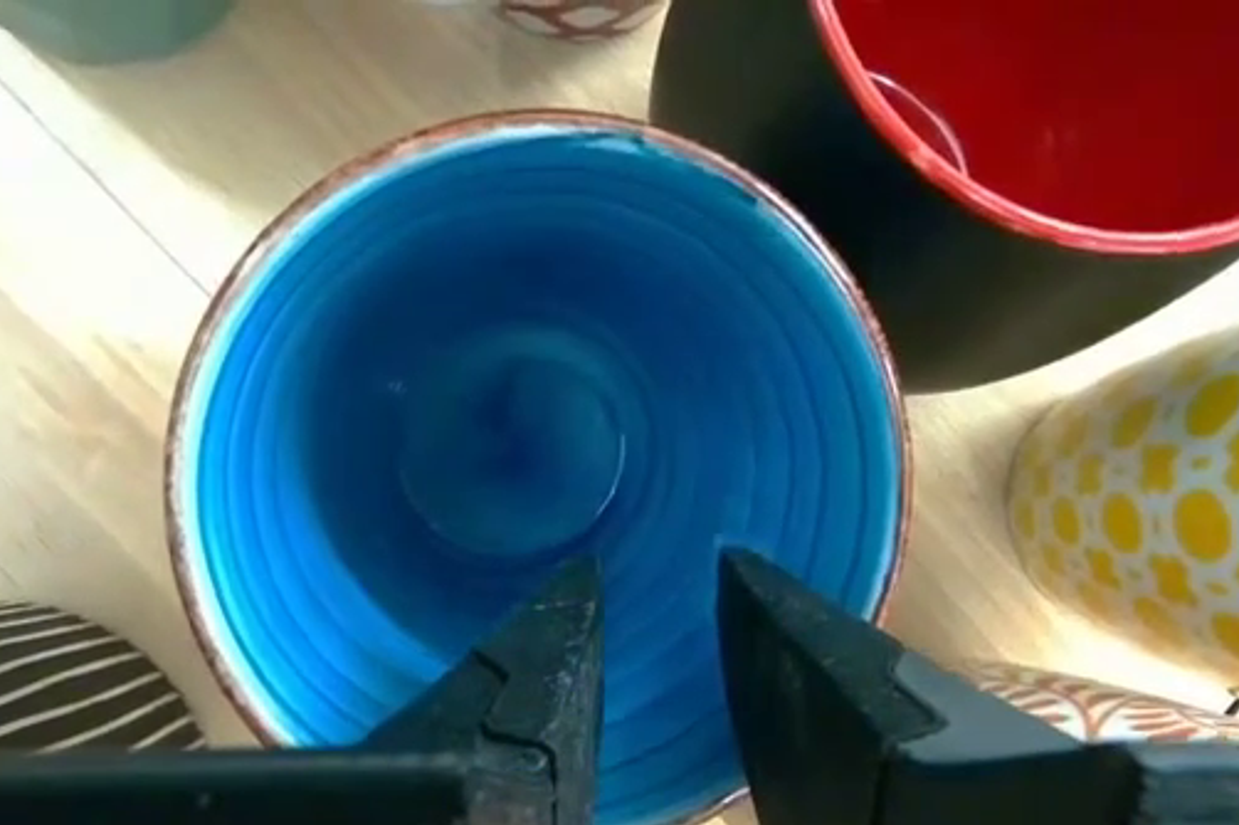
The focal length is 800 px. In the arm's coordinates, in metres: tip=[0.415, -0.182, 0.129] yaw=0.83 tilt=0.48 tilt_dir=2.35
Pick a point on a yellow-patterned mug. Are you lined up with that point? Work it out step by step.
Yellow-patterned mug: at (1225, 495)
Where the gripper would land: (622, 559)
Error right in the image ≈ 0.088 m
Error up in the image ≈ 0.013 m
Image right, in the arm's axes = (cos(yaw), sin(yaw)) = (cos(0.83), sin(0.83)) = (0.675, 0.738)
Image up, in the arm's axes = (-sin(yaw), cos(yaw)) = (-0.738, 0.675)
Move = error right × image right + error up × image up = 0.088 × (0.675, 0.738) + 0.013 × (-0.738, 0.675) = (0.050, 0.074) m
New position = tip + move = (0.415, -0.182) + (0.050, 0.074) = (0.465, -0.108) m
Distance to move = √(0.050² + 0.074²) = 0.089 m
Lined up (within 0.02 m)? 0.089 ≥ 0.02, so no
